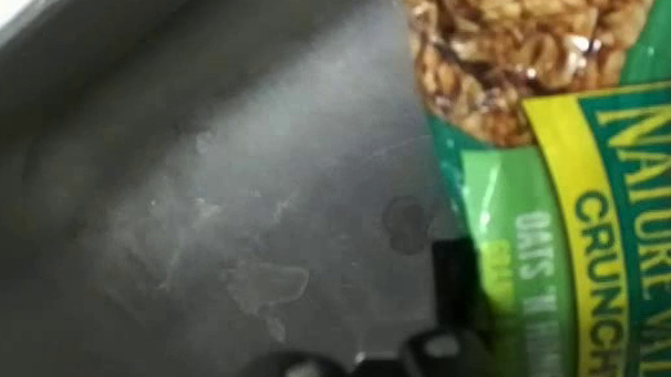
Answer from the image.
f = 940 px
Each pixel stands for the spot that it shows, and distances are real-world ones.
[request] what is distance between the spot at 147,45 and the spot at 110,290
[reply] 10.5 centimeters
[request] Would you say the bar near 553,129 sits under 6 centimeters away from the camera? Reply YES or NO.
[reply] NO
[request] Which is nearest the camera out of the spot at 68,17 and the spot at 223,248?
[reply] Closer: the spot at 68,17
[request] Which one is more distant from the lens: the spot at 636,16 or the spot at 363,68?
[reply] The spot at 363,68 is farther.
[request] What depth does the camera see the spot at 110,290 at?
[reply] Around 38.4 centimeters.
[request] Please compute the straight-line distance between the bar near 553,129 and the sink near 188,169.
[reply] Around 25.1 centimeters, point to point.
